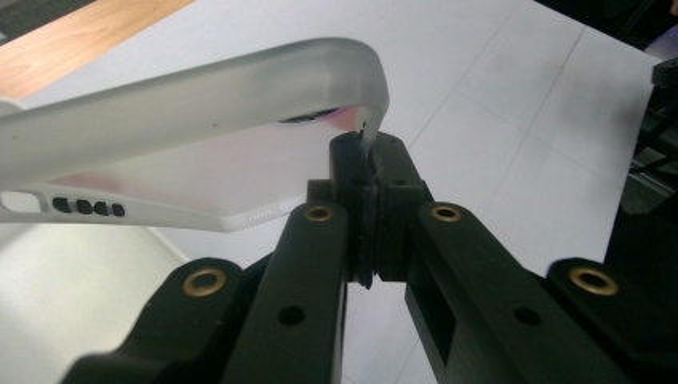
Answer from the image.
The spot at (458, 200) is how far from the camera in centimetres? 31.9 centimeters
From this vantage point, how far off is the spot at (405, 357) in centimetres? 24.9 centimeters
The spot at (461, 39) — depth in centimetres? 43.1 centimeters
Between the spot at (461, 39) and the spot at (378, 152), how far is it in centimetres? 39.3 centimeters
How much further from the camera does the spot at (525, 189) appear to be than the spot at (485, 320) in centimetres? 28.4 centimeters
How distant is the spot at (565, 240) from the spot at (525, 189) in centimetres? 5.7 centimeters
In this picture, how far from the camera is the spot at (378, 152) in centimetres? 11.0 centimeters
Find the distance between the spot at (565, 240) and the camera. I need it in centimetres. 31.5 centimeters
